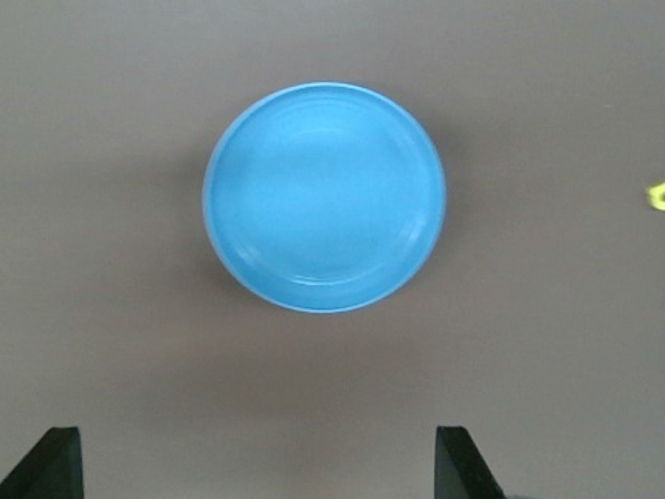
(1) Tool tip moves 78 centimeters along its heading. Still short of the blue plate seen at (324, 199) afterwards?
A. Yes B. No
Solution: B.
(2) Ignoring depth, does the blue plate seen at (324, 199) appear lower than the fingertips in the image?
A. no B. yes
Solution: A.
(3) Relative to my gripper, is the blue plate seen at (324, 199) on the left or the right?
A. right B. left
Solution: A.
